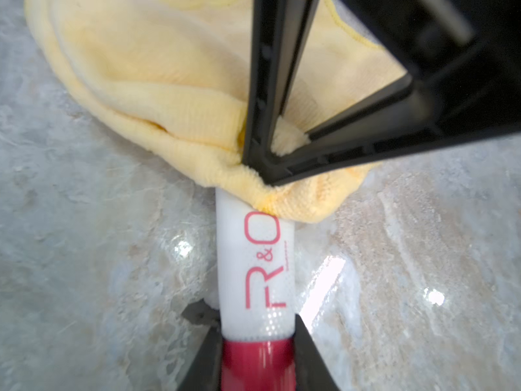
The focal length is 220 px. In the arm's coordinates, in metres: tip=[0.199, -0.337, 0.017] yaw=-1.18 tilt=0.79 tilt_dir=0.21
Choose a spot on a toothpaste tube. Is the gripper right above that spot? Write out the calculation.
Toothpaste tube: at (254, 267)
Spot straight below the gripper: (259, 320)
Error right in the image ≈ -0.006 m
Error up in the image ≈ 0.021 m
Image right, in the arm's axes = (cos(yaw), sin(yaw)) = (cos(-1.18), sin(-1.18)) = (0.381, -0.925)
Image up, in the arm's axes = (-sin(yaw), cos(yaw)) = (0.925, 0.381)
Move = error right · image right + error up · image up = -0.006 · (0.381, -0.925) + 0.021 · (0.925, 0.381) = (0.017, 0.014) m
Target = tip + move = (0.199, -0.337) + (0.017, 0.014) = (0.216, -0.323) m
Distance to move = √(0.017² + 0.014²) = 0.022 m
Lined up (within 0.02 m)? 0.022 ≥ 0.02, so no
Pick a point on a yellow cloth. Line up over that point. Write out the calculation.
Yellow cloth: at (160, 78)
Spot straight below the gripper: (259, 320)
Error right in the image ≈ -0.046 m
Error up in the image ≈ 0.091 m
Image right, in the arm's axes = (cos(yaw), sin(yaw)) = (cos(-1.18), sin(-1.18)) = (0.381, -0.925)
Image up, in the arm's axes = (-sin(yaw), cos(yaw)) = (0.925, 0.381)
Move = error right · image right + error up · image up = -0.046 · (0.381, -0.925) + 0.091 · (0.925, 0.381) = (0.067, 0.077) m
Target = tip + move = (0.199, -0.337) + (0.067, 0.077) = (0.266, -0.260) m
Distance to move = √(0.067² + 0.077²) = 0.102 m
Lined up to begin with (within 0.02 m)? 0.102 ≥ 0.02, so no
